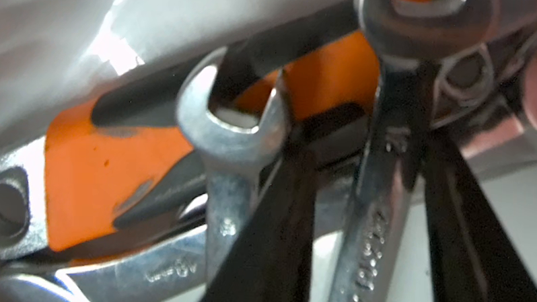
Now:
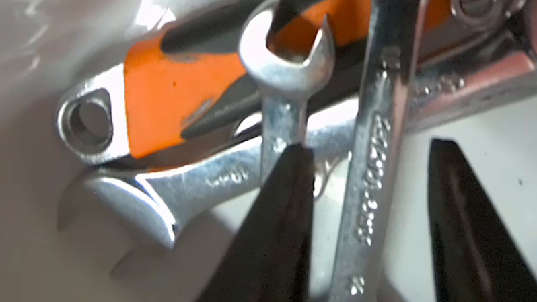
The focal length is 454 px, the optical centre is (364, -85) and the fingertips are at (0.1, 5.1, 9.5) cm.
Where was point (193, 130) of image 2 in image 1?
[128, 217]
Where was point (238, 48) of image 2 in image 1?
[178, 114]
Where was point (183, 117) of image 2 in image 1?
[116, 202]
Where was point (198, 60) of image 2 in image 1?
[136, 134]
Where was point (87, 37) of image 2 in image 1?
[2, 104]
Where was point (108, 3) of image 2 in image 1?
[28, 63]
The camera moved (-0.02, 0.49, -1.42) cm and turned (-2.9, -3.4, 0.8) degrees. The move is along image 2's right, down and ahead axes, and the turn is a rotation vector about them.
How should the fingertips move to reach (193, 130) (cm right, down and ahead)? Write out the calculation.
Same point in image 1: (128, 217)
Lens distortion: small
With the camera's turn undone = (128, 217) rotated by (2.9, 3.4, -0.8) degrees = (172, 180)
Disparity in y = 180 - 130 = 50 px
Pixels from centre = 180 - (-85) = 265 px
Depth = (focal length × move down - pixels from centre × move ahead) / disparity = (454 × 0.49 - 265 × (-1.42)) / 50 = (222.46 - (-376.3)) / 50 = 598.76 / 50 = 12.0 cm
Right of the camera ≈ -4.5 cm
Down from the camera ≈ 5.3 cm
From the fingertips = (right, down, depth) - fingertips = (-4.5, 5.3, 12.0) - (0.1, 5.1, 9.5) = (-4.6, 0.2, 2.5) cm
Is that point where the fingertips would close? no
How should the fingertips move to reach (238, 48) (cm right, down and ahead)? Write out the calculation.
Same point in image 1: (178, 114)
Lens distortion: small
With the camera's turn undone = (178, 114) rotated by (2.9, 3.4, -0.8) degrees = (215, 86)
Disparity in y = 86 - 48 = 38 px
Pixels from centre = 86 - (-85) = 171 px
Depth = (focal length × move down - pixels from centre × move ahead) / disparity = (454 × 0.49 - 171 × (-1.42)) / 38 = (222.46 - (-242.82)) / 38 = 465.28 / 38 = 12.2 cm
Right of the camera ≈ -3.4 cm
Down from the camera ≈ 3.3 cm
From the fingertips = (right, down, depth) - fingertips = (-3.4, 3.3, 12.2) - (0.1, 5.1, 9.5) = (-3.5, -1.8, 2.7) cm
Is that point where the fingertips would close? no
